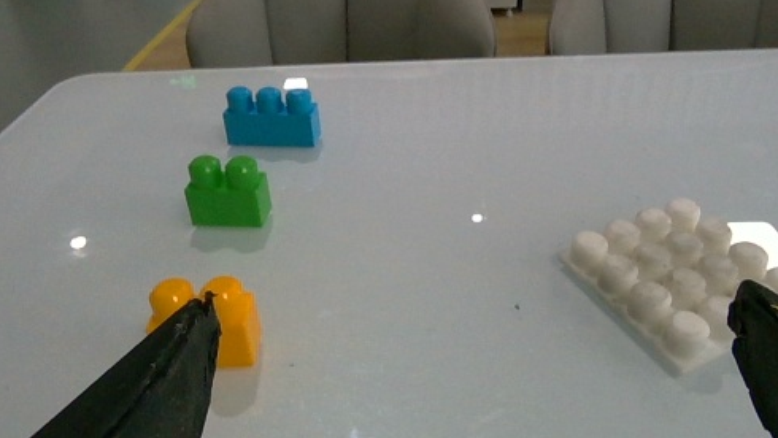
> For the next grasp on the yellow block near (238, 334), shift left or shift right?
left
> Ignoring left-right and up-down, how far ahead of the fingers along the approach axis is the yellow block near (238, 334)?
214 millimetres
